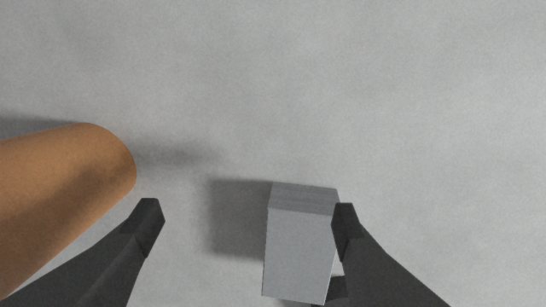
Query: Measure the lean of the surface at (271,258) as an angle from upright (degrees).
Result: 90
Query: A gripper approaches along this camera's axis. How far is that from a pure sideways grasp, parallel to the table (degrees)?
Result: 66
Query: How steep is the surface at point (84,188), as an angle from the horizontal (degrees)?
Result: 88
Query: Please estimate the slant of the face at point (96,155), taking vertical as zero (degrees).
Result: 3
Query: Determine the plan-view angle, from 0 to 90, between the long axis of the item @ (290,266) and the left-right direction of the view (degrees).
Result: 86
